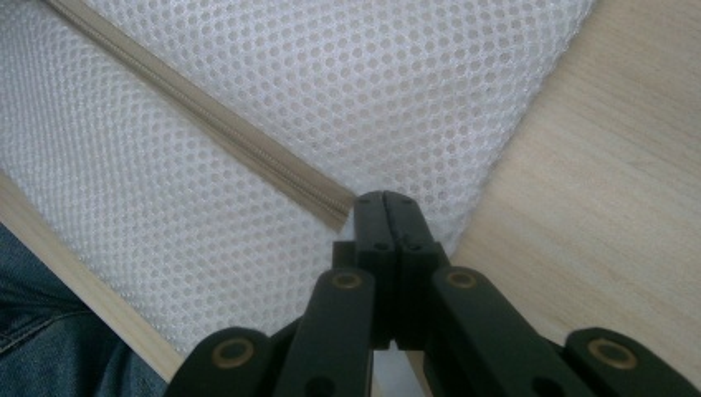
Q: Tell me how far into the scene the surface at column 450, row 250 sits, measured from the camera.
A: 4.3 inches
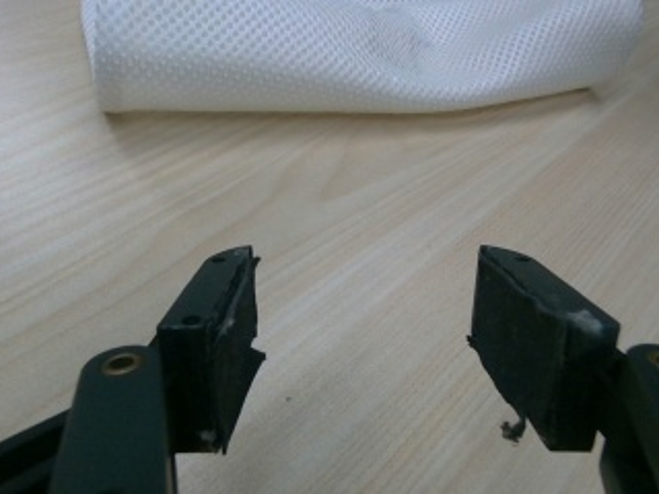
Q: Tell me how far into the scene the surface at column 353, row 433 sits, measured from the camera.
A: 5.4 inches
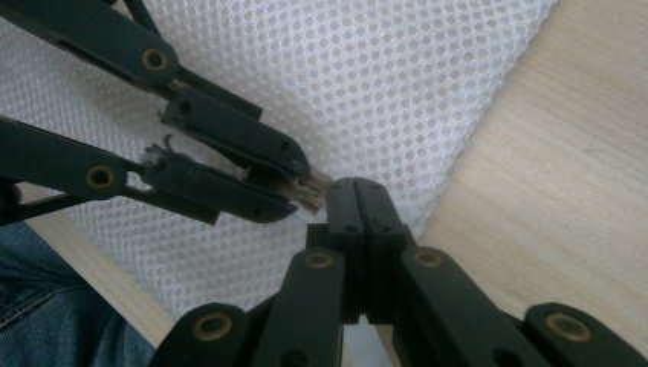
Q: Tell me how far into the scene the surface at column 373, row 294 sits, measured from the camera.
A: 2.7 inches
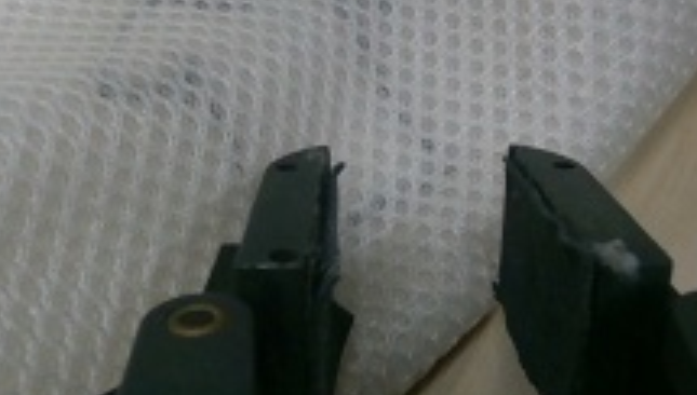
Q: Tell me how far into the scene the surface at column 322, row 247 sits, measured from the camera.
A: 3.2 inches
